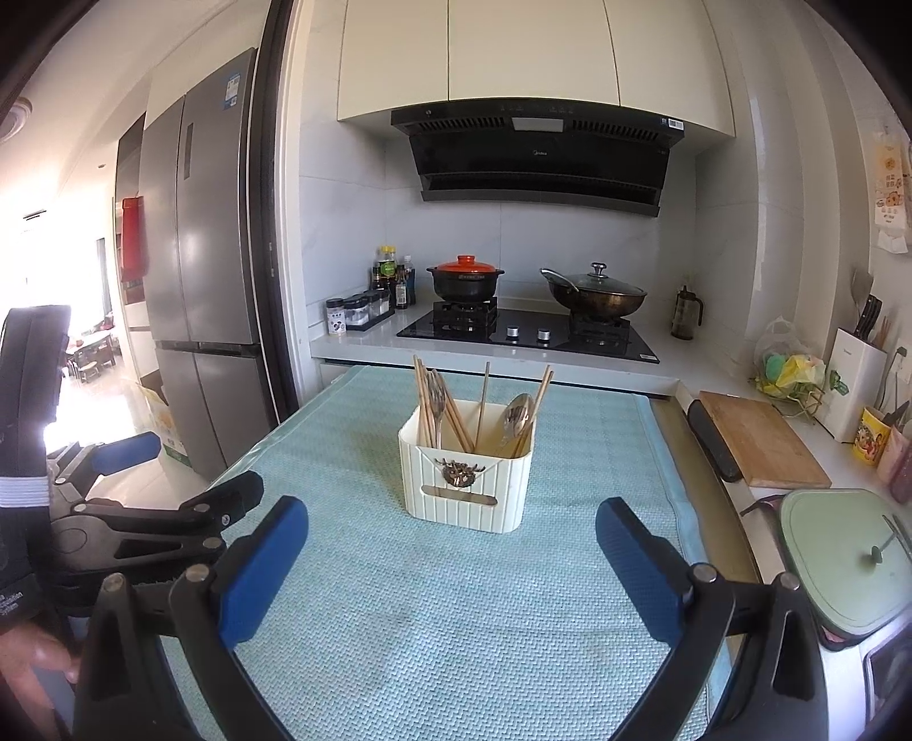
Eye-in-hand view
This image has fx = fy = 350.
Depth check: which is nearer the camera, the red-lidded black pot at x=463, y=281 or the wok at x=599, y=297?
wok
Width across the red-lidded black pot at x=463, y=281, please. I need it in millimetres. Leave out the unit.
203
